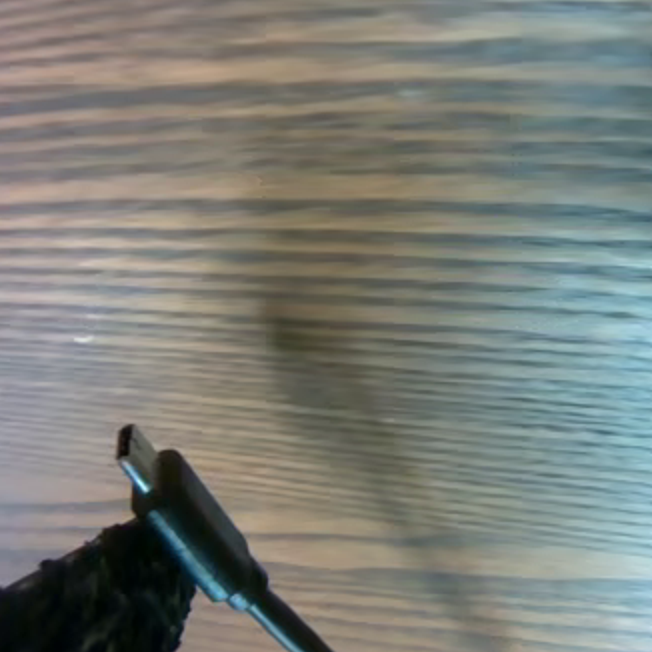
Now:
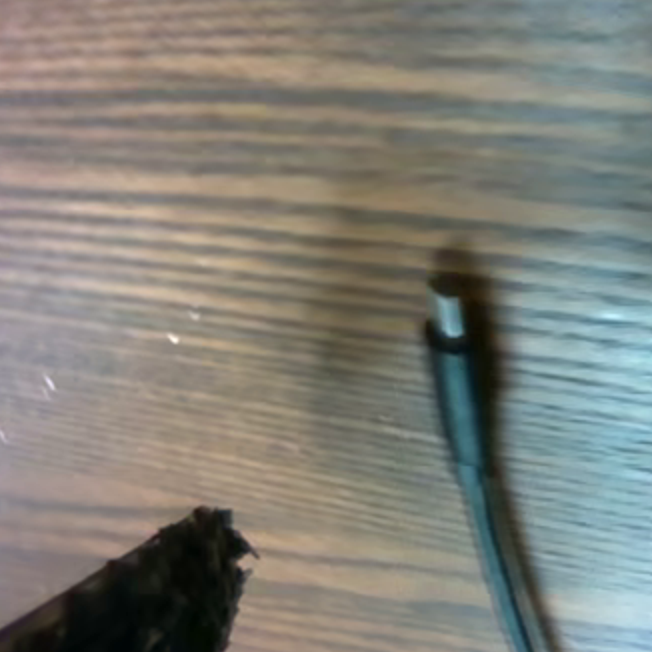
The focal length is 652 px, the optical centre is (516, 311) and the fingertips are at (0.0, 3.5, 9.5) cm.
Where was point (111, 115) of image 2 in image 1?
out of view
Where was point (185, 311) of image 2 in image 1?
[82, 312]
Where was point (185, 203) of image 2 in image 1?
[56, 210]
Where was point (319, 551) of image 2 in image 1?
[259, 528]
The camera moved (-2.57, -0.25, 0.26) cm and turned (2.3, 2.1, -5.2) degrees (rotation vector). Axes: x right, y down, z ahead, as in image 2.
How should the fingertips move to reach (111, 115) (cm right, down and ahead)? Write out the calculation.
Same point in image 1: out of view, so can't triangulate
Depth ~ 9.4 cm
Right of the camera = (x - centre x) * depth / focal length = (111 - 516) * 9.4 / 652 = -5.8 cm
Down from the camera = (y - centre y) * depth / focal length = (115 - 311) * 9.4 / 652 = -2.8 cm
Offset = (right, down, depth) - fingertips = (-5.8, -2.8, 9.4) - (0.0, 3.5, 9.5) = (-5.8, -6.3, -0.1) cm
Would the fingertips close on that exact spot? no
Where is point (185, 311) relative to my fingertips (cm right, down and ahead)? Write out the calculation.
Same point in image 1: (82, 312)
Lens distortion: small
Without the rotation = (82, 312) rotated by (-2.3, -2.1, 5.2) degrees = (47, 297)
Shift in x = 47 - 185 = -138 px
Pixels from centre = 47 - 516 = -469 px
Depth = (focal length * move right - pixels from centre * move ahead) / shift = (652 * (-2.57) - (-469) * 0.26) / (-138) = (-1675.64 - (-121.94)) / (-138) = -1553.7 / (-138) = 11.3 cm
Right of the camera = (x - centre x) * depth / focal length = (185 - 516) * 11.3 / 652 = -5.7 cm
Down from the camera = (y - centre y) * depth / focal length = (311 - 311) * 11.3 / 652 = 0.0 cm
Offset = (right, down, depth) - fingertips = (-5.7, 0.0, 11.3) - (0.0, 3.5, 9.5) = (-5.7, -3.5, 1.8) cm
Would the fingertips close on that exact spot? no
